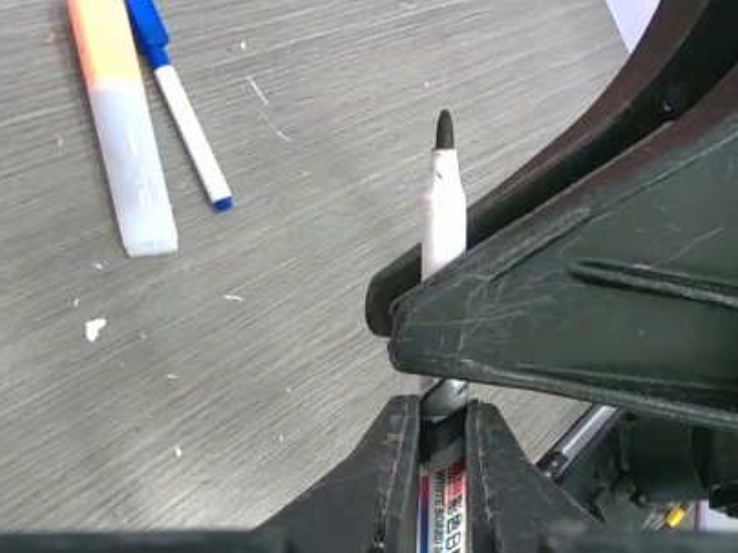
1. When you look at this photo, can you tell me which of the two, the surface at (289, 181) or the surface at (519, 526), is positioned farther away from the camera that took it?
The surface at (289, 181).
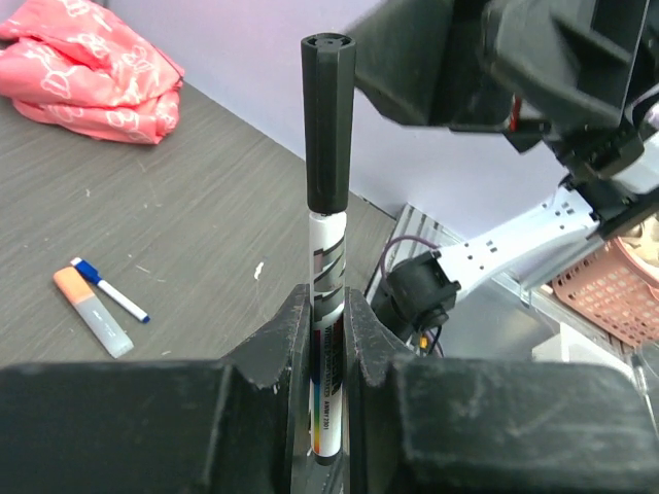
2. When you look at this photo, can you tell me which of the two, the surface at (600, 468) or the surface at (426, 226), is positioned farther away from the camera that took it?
The surface at (426, 226).
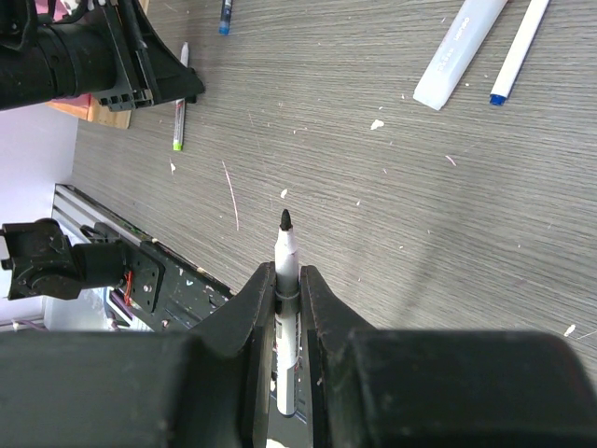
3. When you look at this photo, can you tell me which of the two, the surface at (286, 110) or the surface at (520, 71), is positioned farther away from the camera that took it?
The surface at (286, 110).
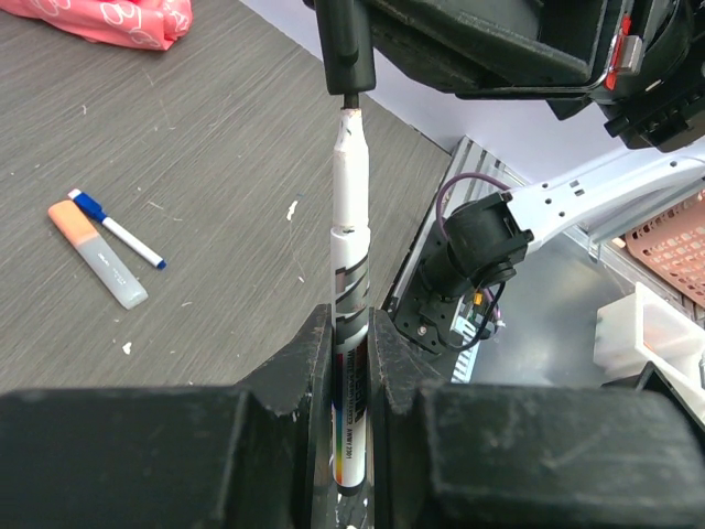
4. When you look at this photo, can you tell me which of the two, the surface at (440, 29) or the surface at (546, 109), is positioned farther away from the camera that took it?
The surface at (546, 109).
